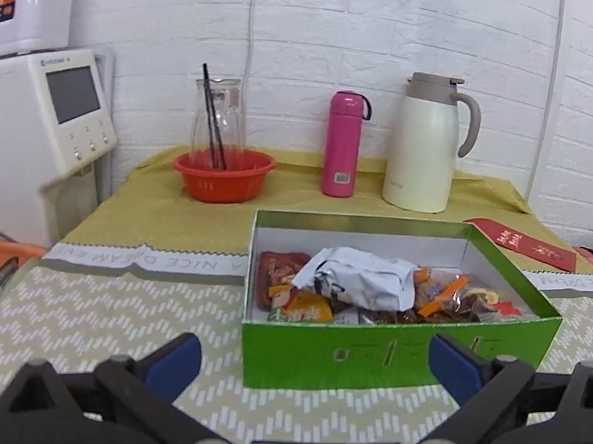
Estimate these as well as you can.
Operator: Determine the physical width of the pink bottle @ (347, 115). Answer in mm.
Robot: approx. 61 millimetres
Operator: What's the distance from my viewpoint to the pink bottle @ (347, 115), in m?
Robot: approx. 0.668 metres
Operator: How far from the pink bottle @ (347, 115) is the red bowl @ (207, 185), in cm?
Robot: approx. 27.7 centimetres
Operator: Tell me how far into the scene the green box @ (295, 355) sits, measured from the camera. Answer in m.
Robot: approx. 0.273 metres
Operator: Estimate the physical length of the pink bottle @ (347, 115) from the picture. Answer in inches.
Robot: approx. 7.9 inches
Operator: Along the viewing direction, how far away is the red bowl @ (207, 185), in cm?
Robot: approx. 60.2 centimetres
